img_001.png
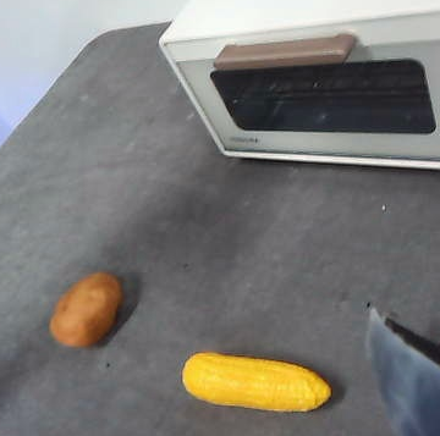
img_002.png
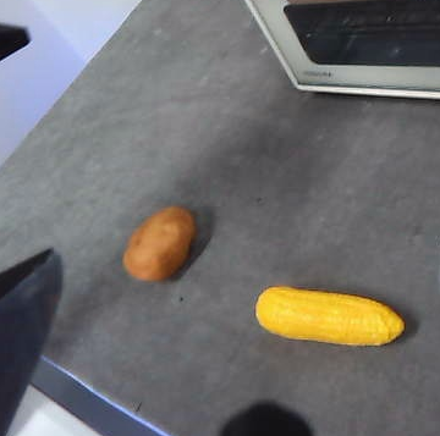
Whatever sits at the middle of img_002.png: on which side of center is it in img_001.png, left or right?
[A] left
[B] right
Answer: [A] left
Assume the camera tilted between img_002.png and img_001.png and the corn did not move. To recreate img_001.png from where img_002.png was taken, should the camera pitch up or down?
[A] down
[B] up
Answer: [B] up
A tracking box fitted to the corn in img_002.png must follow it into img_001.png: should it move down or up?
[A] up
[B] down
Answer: [B] down
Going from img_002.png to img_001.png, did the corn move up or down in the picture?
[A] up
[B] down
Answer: [B] down
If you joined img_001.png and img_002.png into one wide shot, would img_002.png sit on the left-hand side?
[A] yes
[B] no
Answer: [A] yes
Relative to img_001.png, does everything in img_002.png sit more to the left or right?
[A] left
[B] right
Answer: [B] right
